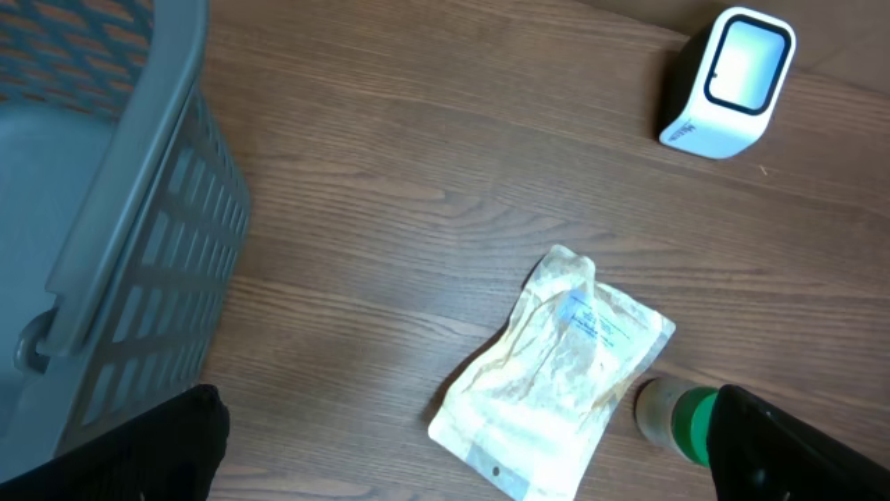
Prompt: From where this photo was taken, how far away is the packet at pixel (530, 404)? Answer in m.
Response: 0.41 metres.

Prompt: Is the grey plastic lattice basket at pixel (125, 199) located on the left relative to the gripper in this image?
Response: Yes.

Prompt: lateral offset of the packet from the gripper fingers? Answer in m.
Response: Right: 0.08 metres.

Prompt: How far does the TCP still need to travel forward to reach the level of the grey plastic lattice basket? Answer in m.
Response: 0.08 metres.

Prompt: Where does the grey plastic lattice basket lie vertically with respect to the gripper's line of approach, according to the wrist camera? Answer in m.
Response: Up: 0.02 metres.

